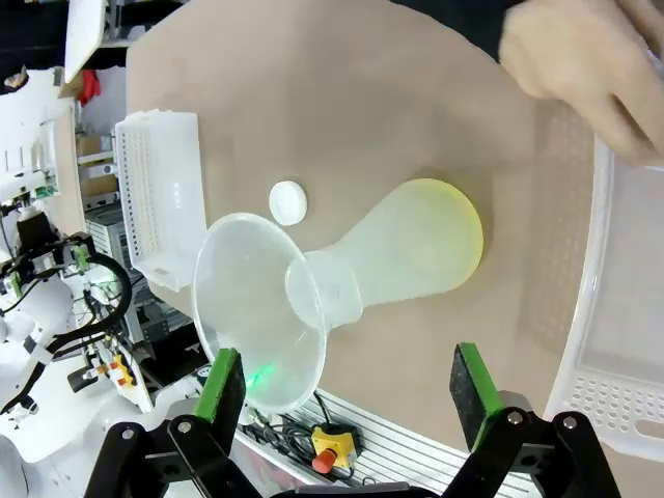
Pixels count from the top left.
point (66, 166) camera depth (cm)	127.9
point (77, 223) camera depth (cm)	133.4
point (625, 232) camera depth (cm)	23.0
